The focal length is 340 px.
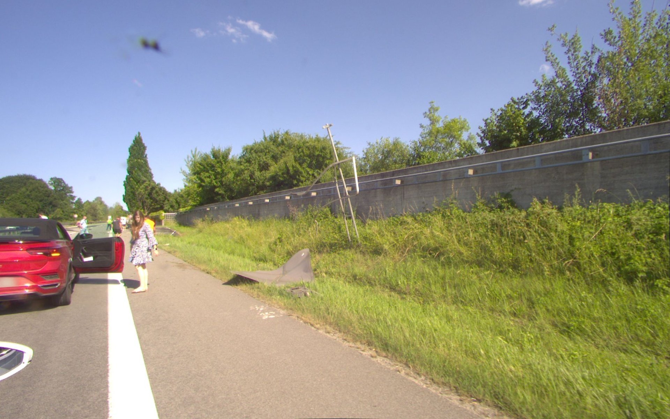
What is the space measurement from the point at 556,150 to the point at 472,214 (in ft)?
6.87

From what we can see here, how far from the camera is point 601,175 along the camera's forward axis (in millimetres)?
6339

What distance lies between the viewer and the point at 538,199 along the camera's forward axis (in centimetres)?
723

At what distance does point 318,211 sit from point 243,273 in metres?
5.41

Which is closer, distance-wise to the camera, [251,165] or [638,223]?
[638,223]

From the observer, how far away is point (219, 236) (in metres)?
20.8

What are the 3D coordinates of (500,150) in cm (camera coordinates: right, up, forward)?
(462, 176, 959)

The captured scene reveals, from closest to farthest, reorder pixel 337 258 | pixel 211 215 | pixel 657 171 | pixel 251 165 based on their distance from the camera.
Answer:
pixel 657 171 → pixel 337 258 → pixel 251 165 → pixel 211 215

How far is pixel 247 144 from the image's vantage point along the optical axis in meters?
23.2

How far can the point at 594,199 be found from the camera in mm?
6443

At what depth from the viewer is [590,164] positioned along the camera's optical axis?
6.47 m

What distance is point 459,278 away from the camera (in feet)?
22.0

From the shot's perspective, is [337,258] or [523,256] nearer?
[523,256]

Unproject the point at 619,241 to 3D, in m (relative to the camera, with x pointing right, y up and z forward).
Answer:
(4.45, -0.39, 5.37)

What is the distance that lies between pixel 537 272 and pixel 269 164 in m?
19.1

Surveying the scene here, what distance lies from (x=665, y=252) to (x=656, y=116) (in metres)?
3.45

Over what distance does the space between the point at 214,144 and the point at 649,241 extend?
30004 millimetres

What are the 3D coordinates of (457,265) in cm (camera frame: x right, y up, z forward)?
(255, -100, 714)

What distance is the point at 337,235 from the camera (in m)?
11.3

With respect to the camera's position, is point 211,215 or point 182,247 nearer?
point 182,247

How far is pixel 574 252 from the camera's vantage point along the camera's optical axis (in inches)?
225

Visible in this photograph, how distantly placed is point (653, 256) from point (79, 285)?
35.8 feet

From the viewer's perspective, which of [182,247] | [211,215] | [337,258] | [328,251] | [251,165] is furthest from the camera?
[211,215]
